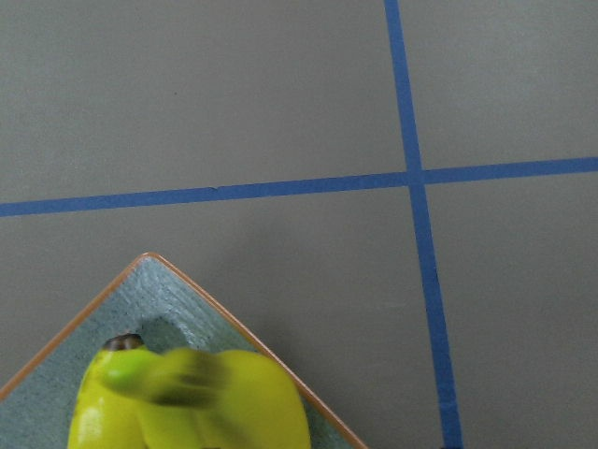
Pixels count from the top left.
(1) Give me the depth of the spot at pixel <560, 385>. [cm] Digits only.
Solution: 24.1
(2) Do you think the spot at pixel <50, 19> or the spot at pixel <574, 336> is closer to the camera?
Solution: spot at pixel <574, 336>
(3) Find the real distance, not the image one, between the spot at pixel <560, 385> and the spot at pixel <574, 336>. [cm] Digits only.
Solution: 3.0
(4) I need to know which is nearer the camera, the spot at pixel <349, 338> or the spot at pixel <13, 101>.
Solution: spot at pixel <349, 338>
(5) What distance separates the spot at pixel <440, 306> from the camera? [cm] Digits only.
Solution: 26.0
(6) Is distance camera to the spot at pixel <592, 65> smaller than 20 cm? (yes/no)
Solution: no
(7) Please compute the straight-line distance between the spot at pixel <592, 65> and the spot at pixel <349, 338>. [cm] Digits only.
Solution: 25.2
